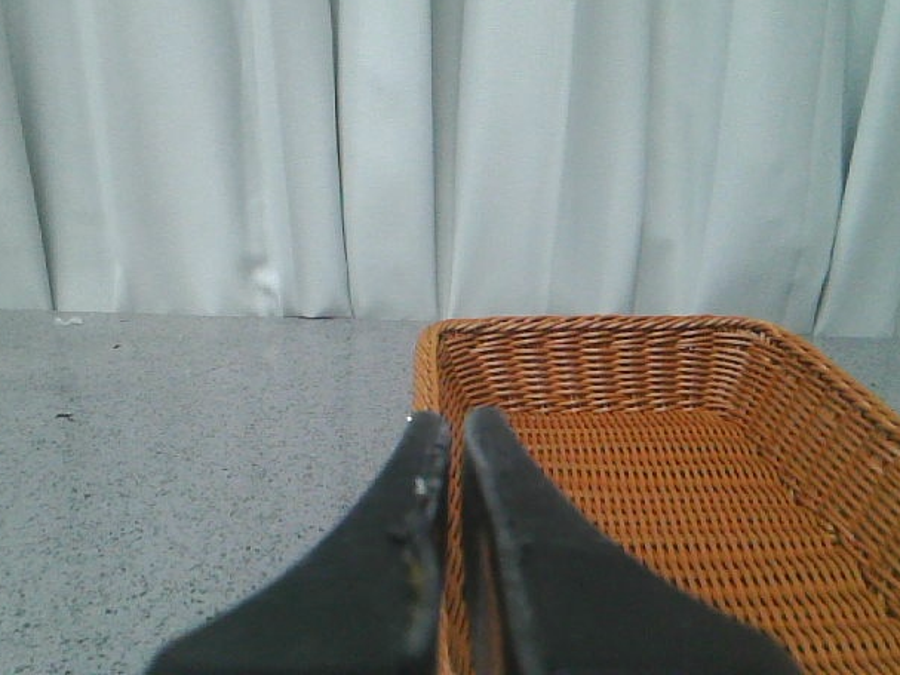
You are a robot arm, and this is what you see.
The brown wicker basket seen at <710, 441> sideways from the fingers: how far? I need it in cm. Right 16.3cm
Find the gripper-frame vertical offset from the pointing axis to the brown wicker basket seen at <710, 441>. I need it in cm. Down 17.4cm
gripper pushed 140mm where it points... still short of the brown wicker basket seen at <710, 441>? Yes
